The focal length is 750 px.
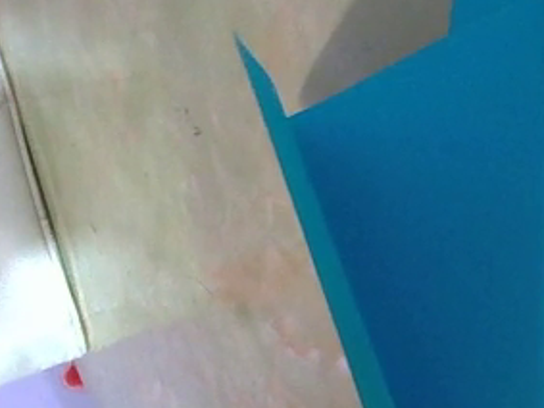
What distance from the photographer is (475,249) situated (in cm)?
9.9

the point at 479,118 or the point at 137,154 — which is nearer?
the point at 479,118

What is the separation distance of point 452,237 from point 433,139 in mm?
13

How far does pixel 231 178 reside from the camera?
0.21 m

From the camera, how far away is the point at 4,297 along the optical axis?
0.51 meters

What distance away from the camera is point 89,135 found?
1.107ft

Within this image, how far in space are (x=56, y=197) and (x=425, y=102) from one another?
15.38 inches

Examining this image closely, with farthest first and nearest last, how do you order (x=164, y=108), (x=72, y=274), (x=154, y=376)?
(x=72, y=274)
(x=154, y=376)
(x=164, y=108)

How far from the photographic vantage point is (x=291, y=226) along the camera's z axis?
18.1cm

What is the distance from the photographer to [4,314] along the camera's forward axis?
20.18 inches

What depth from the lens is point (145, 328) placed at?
367 millimetres

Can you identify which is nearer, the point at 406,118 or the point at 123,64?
the point at 406,118

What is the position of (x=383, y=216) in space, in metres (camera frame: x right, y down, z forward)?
(0.016, 0.002, 0.106)

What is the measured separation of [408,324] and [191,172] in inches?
5.43

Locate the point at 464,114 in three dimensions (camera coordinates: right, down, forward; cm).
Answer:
(2.5, -1.2, 9.7)

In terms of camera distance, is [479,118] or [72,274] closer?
[479,118]

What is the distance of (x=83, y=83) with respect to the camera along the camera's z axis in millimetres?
317

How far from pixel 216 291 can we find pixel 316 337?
0.226 ft

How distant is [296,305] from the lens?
7.59 inches

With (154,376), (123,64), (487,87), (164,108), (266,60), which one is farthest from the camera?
(154,376)

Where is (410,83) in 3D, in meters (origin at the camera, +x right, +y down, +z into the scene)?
(0.019, -0.016, 0.101)
